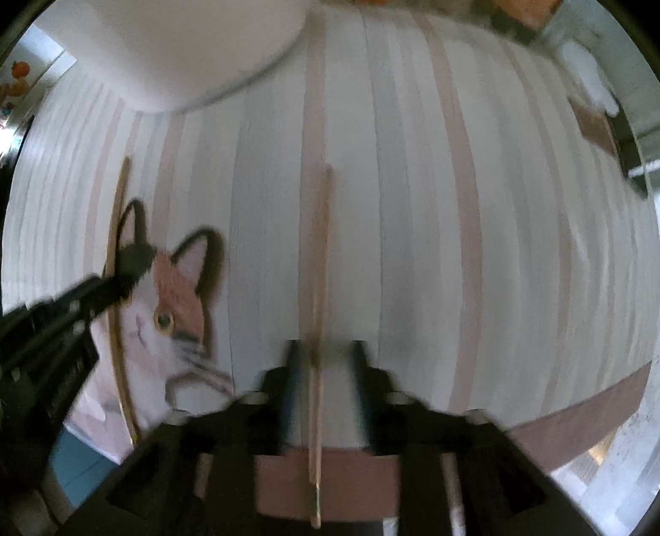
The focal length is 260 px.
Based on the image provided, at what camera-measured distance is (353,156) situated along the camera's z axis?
121mm

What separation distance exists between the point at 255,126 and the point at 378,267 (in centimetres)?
10.0

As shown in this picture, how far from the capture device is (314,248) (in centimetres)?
12.1

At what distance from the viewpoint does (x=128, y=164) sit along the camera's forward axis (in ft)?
0.421

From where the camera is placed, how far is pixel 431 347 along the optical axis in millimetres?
118

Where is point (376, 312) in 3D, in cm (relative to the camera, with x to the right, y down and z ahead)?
(2.2, 2.1, 12.0)

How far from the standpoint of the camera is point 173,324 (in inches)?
4.62

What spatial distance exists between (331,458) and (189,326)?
10.7 centimetres

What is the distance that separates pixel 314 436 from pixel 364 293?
3.17 inches

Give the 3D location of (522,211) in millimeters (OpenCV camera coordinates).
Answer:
(108, -34, 115)

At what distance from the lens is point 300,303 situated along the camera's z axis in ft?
0.382

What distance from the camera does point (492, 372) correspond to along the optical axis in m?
0.116

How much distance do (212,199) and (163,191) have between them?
0.121 feet

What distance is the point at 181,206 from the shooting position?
0.124 meters

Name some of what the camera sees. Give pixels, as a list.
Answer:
- white glove (589, 75)
